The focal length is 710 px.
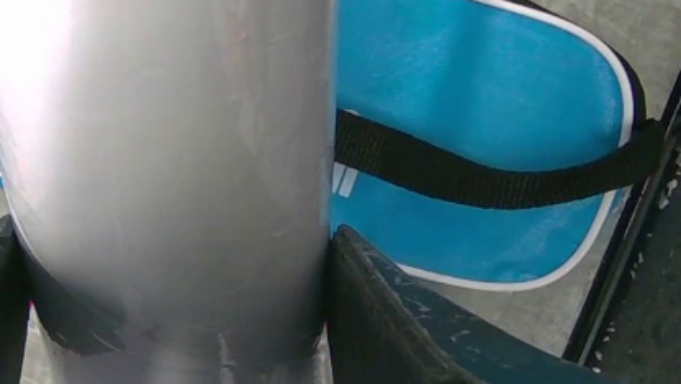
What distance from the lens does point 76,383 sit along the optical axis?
12.8cm

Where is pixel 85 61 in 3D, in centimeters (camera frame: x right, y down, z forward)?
(-3.5, -1.8, 9.1)

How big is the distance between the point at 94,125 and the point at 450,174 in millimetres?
171

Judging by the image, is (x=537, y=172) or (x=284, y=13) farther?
(x=537, y=172)

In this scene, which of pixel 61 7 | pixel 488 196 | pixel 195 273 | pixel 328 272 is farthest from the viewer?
pixel 488 196

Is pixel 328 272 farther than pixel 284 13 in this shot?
Yes

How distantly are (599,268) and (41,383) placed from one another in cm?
23.7

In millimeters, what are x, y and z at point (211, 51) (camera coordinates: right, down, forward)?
(-17, -19, 94)

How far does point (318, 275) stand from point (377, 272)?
0.019 m

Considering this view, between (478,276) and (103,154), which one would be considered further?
(478,276)

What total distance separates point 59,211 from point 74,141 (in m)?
0.014

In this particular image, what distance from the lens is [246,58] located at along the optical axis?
3.81 inches

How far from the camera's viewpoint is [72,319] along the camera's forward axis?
0.118 metres

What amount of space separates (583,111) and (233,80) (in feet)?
0.624

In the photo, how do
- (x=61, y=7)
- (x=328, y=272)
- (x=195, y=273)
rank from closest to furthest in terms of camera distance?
(x=61, y=7), (x=195, y=273), (x=328, y=272)

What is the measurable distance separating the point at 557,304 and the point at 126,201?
0.213 meters

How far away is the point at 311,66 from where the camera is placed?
0.350 ft

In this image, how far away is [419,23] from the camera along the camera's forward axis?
0.888ft

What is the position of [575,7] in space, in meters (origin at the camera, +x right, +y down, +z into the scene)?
(0.087, -0.070, 0.282)

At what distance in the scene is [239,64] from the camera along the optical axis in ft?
0.317

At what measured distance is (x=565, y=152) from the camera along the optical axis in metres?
0.262

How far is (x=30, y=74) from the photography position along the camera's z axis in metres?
0.094

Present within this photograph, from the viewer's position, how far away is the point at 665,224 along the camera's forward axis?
276 mm
